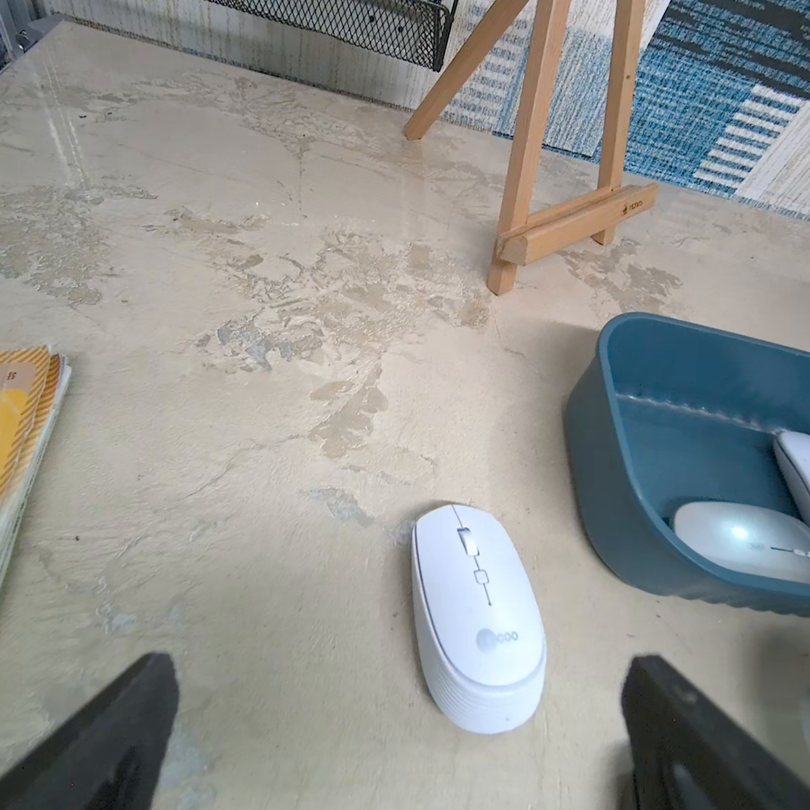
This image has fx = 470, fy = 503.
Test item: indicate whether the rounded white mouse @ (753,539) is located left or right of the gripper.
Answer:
right
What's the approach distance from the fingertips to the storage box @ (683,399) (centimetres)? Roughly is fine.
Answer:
25 cm
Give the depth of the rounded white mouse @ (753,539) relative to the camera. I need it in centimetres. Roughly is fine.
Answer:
27 cm
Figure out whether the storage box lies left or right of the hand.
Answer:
right
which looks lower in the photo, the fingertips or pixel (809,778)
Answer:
pixel (809,778)
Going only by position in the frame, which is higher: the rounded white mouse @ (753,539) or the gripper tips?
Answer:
the rounded white mouse @ (753,539)
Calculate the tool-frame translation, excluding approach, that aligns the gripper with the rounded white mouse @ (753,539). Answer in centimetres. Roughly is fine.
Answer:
right by 20 cm, then down by 10 cm
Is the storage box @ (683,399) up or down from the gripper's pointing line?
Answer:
down
